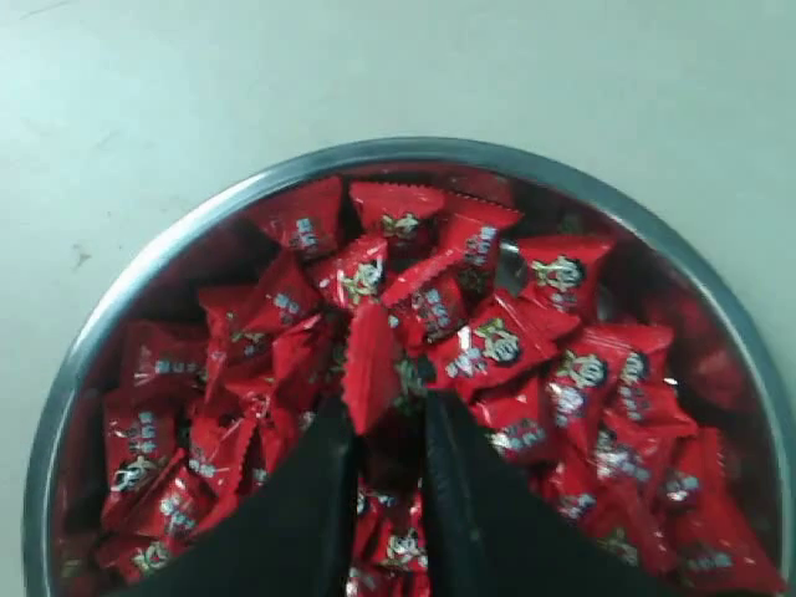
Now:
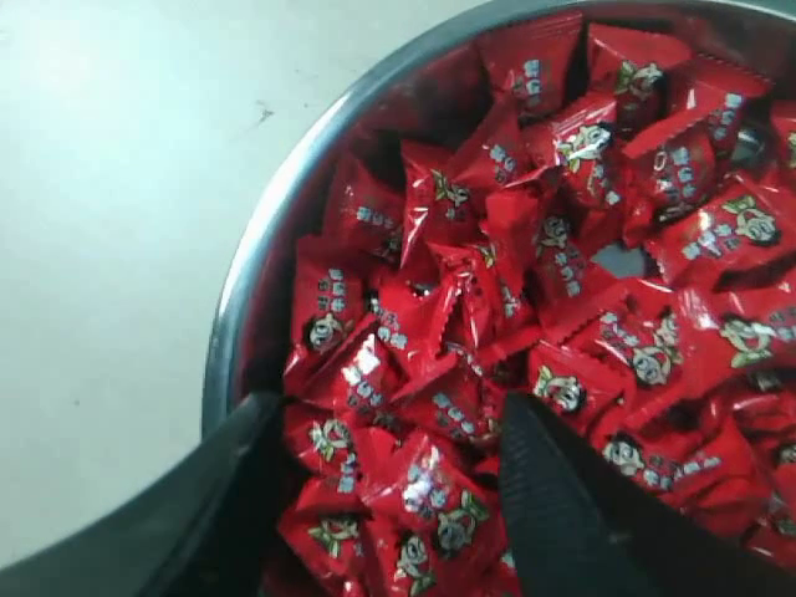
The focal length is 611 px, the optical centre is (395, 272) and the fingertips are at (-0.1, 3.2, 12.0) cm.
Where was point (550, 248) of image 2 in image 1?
[337, 373]
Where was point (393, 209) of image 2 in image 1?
[195, 352]
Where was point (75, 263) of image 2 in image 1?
out of view
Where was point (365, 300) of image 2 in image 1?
[177, 434]
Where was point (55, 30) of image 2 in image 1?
out of view
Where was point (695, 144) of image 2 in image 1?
[445, 285]
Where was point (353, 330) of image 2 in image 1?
[166, 465]
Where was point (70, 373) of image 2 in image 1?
out of view
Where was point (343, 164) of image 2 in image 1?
[135, 331]
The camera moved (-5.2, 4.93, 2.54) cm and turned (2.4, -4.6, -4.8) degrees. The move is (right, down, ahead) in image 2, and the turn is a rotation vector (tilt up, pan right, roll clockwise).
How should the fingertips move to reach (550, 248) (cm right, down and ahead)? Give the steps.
In image 1: (337, 373)
Lens distortion: small
Without the rotation = (337, 373) rotated by (-2.4, 4.6, 4.8) degrees = (377, 396)
Parallax in x = 377 - 550 = -173 px
Pixels from centre = 377 - 395 = -18 px
Depth = (focal length * move right - pixels from centre * move ahead) / parallax = (611 * (-5.2) - (-18) * 2.54) / (-173) = (-3177.2 - (-45.72)) / (-173) = -3131.48 / (-173) = 18.1 cm
Right of the camera = (x - centre x) * depth / focal length = (550 - 395) * 18.1 / 611 = 4.6 cm
Down from the camera = (y - centre y) * depth / focal length = (248 - 272) * 18.1 / 611 = -0.7 cm
From the fingertips = (right, down, depth) - fingertips = (4.6, -0.7, 18.1) - (-0.1, 3.2, 12.0) = (4.7, -3.9, 6.1) cm
Between the fingers? no
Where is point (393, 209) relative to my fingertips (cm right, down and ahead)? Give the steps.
In image 1: (195, 352)
Lens distortion: small
Without the rotation = (195, 352) rotated by (-2.4, 4.6, 4.8) degrees = (240, 361)
Parallax in x = 240 - 393 = -153 px
Pixels from centre = 240 - 395 = -155 px
Depth = (focal length * move right - pixels from centre * move ahead) / parallax = (611 * (-5.2) - (-155) * 2.54) / (-153) = (-3177.2 - (-393.7)) / (-153) = -2783.5 / (-153) = 18.2 cm
Right of the camera = (x - centre x) * depth / focal length = (393 - 395) * 18.2 / 611 = -0.1 cm
Down from the camera = (y - centre y) * depth / focal length = (209 - 272) * 18.2 / 611 = -1.9 cm
From the fingertips = (right, down, depth) - fingertips = (-0.1, -1.9, 18.2) - (-0.1, 3.2, 12.0) = (0.0, -5.1, 6.2) cm
Between the fingers? no
